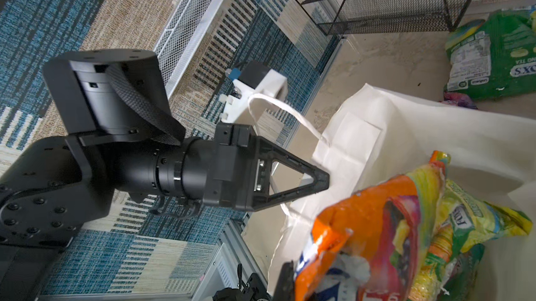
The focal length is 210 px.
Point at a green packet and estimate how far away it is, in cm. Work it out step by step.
Location: (501, 58)
Edges: (492, 12), (505, 95)
Size in the image = √((505 - 492)² + (95 - 12)²) = 84 px
True size ≈ 13.9 cm
Distance from the camera = focal length · true size / size in the image = 210 · 13.9 / 84 = 34.8 cm
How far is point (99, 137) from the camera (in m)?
0.169
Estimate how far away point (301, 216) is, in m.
0.206
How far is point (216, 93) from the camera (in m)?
0.585
